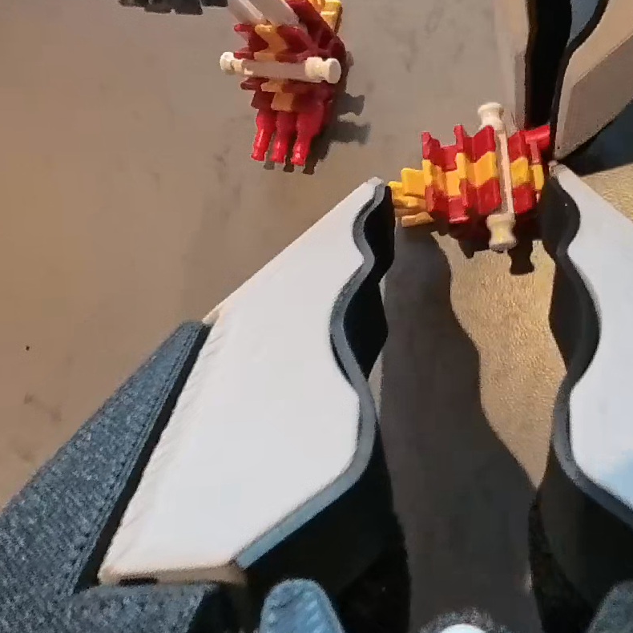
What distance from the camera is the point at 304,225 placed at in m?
0.18

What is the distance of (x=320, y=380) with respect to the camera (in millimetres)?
86

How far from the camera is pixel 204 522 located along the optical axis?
73 millimetres

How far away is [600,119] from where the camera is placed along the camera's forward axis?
123 millimetres

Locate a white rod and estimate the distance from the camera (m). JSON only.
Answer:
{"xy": [499, 179], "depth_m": 0.135}

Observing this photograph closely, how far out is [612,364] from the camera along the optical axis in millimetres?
79

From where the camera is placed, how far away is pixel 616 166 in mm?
135

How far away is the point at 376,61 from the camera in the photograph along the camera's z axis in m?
0.17
